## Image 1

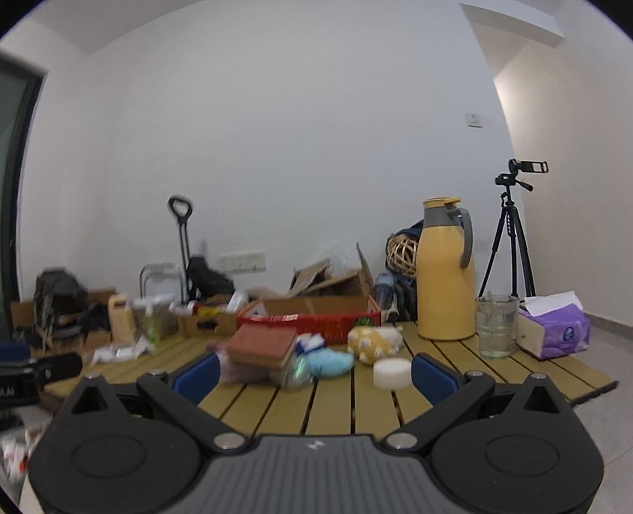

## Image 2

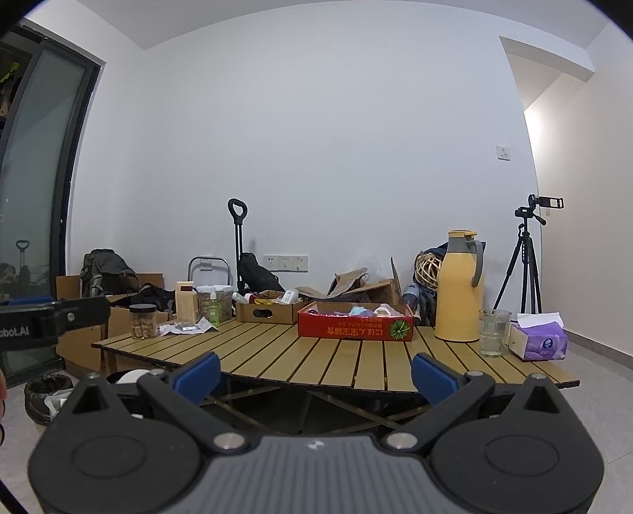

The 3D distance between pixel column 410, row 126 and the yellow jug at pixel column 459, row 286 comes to 1.178 meters.
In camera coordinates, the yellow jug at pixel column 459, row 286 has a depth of 0.738 meters.
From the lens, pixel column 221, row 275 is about 1.708 meters away.
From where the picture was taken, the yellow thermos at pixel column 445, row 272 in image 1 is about 0.578 meters away.
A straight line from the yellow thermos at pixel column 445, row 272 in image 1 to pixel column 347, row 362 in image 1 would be 0.288 meters long.
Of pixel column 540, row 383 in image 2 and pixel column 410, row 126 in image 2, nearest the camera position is pixel column 540, row 383 in image 2.
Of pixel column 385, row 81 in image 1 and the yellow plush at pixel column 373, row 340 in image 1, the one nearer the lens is the yellow plush at pixel column 373, row 340 in image 1.
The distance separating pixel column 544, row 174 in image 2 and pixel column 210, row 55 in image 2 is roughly 3.244 meters.
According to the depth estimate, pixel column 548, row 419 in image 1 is 0.051 meters from the camera.
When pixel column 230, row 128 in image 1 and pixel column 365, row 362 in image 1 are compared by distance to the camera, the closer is pixel column 365, row 362 in image 1.
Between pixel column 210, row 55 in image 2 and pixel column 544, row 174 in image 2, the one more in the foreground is pixel column 210, row 55 in image 2.
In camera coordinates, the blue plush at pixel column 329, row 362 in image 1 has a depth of 0.466 meters.
